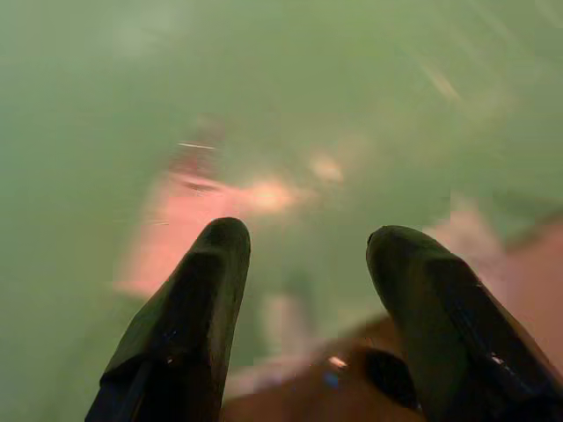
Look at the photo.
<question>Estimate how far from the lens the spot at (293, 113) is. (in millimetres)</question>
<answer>About 235 millimetres from the camera.</answer>
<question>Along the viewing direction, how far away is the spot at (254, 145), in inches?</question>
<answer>The depth is 8.9 inches.</answer>
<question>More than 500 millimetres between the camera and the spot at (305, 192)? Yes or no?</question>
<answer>No.</answer>
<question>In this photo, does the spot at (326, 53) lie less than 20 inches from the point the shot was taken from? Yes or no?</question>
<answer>Yes.</answer>
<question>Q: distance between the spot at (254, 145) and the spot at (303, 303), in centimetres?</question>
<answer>Best guess: 10.2 centimetres.</answer>
